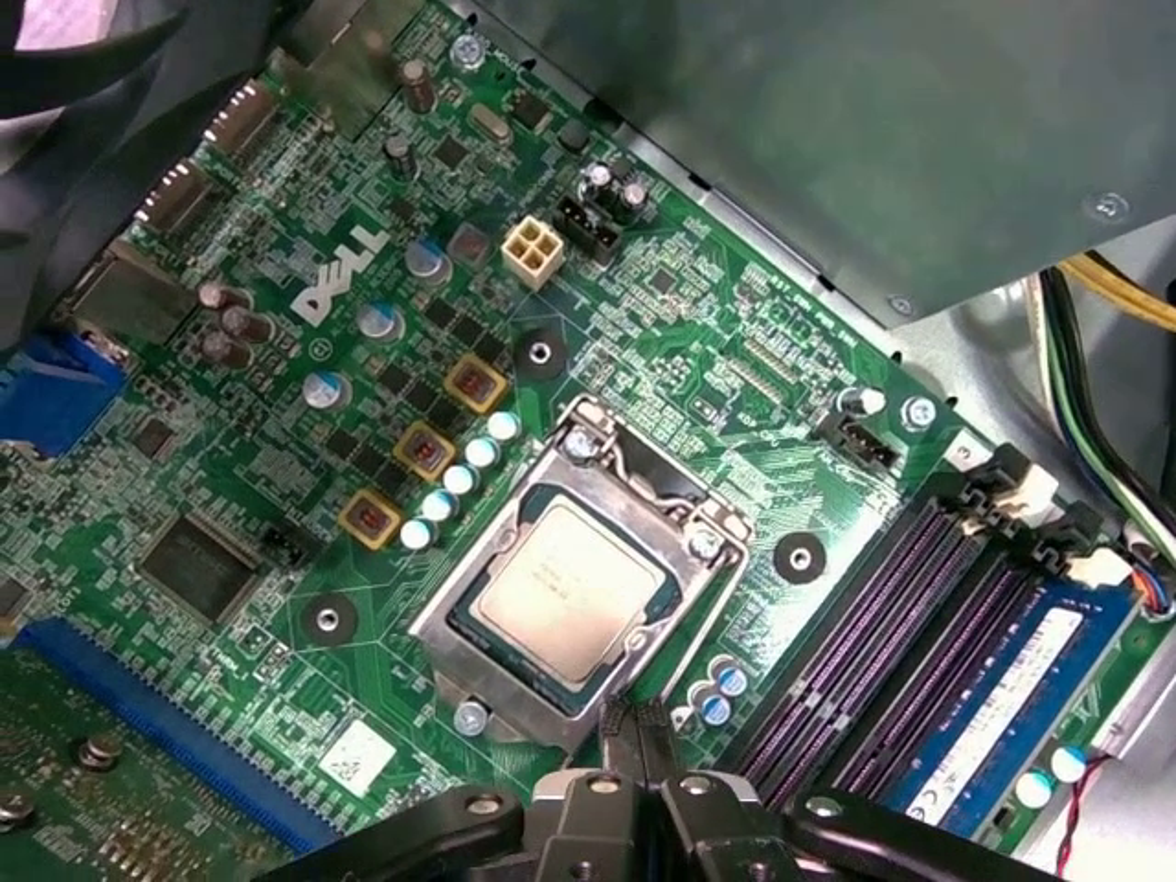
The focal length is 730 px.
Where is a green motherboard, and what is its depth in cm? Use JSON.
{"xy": [704, 348], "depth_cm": 16.7}
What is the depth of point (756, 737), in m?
0.16
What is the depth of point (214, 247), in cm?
16.1
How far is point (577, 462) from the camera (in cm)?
16.2
